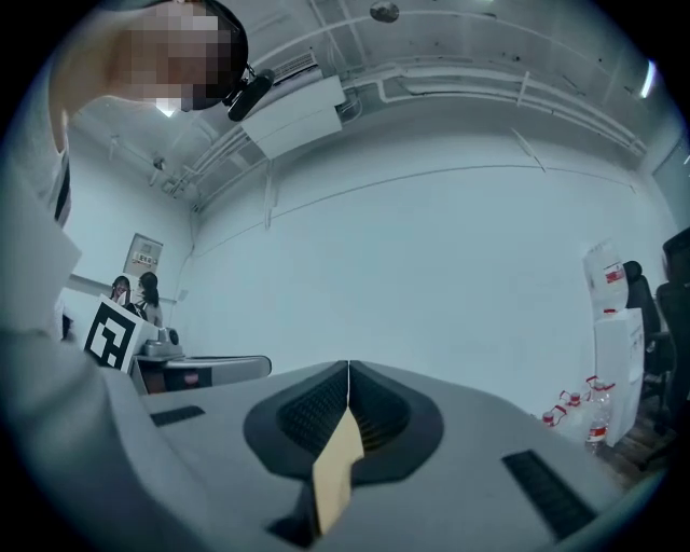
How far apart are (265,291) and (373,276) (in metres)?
0.856

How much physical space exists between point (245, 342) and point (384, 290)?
1.185 metres

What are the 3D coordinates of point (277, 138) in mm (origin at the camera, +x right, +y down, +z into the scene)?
(-687, -1376, 1231)

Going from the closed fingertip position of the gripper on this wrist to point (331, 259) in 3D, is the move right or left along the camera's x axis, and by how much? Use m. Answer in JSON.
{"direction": "left", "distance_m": 0.103}

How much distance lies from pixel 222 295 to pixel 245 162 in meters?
1.745

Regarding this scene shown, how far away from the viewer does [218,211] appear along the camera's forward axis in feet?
6.221

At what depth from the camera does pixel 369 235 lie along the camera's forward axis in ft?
3.442

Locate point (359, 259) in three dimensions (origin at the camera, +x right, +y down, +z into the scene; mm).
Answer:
(75, -124, 1029)

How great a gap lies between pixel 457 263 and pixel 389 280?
411mm

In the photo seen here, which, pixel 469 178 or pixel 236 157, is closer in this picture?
pixel 469 178

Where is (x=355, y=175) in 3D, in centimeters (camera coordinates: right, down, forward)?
(6.3, -87.4, 123.7)

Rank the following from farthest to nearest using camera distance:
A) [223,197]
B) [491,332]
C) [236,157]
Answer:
[223,197] → [236,157] → [491,332]

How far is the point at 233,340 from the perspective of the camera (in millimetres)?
1225

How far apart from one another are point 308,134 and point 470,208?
154.9 cm

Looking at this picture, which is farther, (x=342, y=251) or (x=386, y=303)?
(x=342, y=251)

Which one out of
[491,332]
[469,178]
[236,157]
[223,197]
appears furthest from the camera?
[223,197]

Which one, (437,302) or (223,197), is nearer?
(437,302)

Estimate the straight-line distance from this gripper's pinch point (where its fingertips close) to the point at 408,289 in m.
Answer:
0.856

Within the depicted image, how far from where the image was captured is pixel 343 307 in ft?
3.231

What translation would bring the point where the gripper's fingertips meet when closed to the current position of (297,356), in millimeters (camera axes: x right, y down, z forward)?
(-331, 465, 895)

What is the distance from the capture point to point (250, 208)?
160.0 cm

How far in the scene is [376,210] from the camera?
1078 mm

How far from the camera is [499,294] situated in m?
0.710

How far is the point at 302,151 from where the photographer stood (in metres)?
1.610

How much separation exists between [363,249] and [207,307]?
5.877 ft

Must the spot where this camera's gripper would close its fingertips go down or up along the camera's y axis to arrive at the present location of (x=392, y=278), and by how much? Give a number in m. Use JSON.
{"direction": "up", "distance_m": 0.053}

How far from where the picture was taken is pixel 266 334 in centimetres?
112.0
